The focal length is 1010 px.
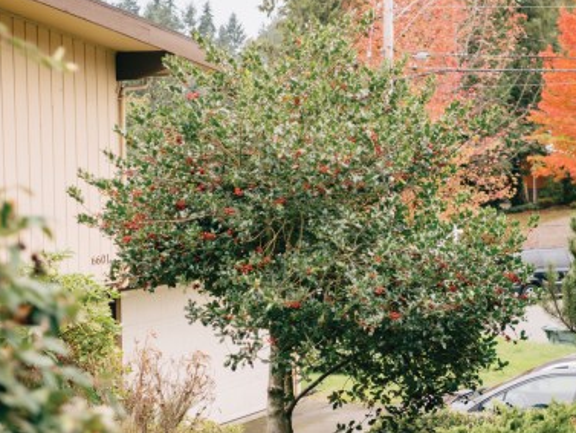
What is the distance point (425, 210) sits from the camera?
33.5 feet

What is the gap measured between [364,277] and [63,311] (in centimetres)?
645

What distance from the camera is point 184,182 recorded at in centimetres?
957

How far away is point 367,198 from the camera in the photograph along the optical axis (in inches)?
380

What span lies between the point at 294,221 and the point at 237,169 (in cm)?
78

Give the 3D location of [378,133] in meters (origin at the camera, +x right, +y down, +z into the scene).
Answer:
(0.85, -0.78, 9.54)

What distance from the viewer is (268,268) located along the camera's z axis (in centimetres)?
930

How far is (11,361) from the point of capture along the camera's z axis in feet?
7.92

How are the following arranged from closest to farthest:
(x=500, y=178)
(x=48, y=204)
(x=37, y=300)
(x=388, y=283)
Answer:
(x=37, y=300) < (x=388, y=283) < (x=48, y=204) < (x=500, y=178)

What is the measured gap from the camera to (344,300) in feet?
29.4

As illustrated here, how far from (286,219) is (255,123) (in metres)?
0.95

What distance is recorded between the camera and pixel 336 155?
30.1 feet

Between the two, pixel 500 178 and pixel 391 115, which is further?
pixel 500 178

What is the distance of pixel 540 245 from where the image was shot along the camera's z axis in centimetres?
4107

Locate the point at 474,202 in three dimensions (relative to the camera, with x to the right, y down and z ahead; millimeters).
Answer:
(5149, -377, 27851)

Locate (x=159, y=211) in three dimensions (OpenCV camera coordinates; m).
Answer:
(-1.22, -0.04, 9.64)

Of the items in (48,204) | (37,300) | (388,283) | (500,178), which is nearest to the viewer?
(37,300)

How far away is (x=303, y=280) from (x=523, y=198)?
4030 centimetres

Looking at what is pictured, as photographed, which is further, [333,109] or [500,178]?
[500,178]

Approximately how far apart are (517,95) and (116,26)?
93.4ft

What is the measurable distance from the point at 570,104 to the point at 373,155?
17.7 meters

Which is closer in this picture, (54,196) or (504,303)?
(504,303)

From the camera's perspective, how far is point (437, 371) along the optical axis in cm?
1027
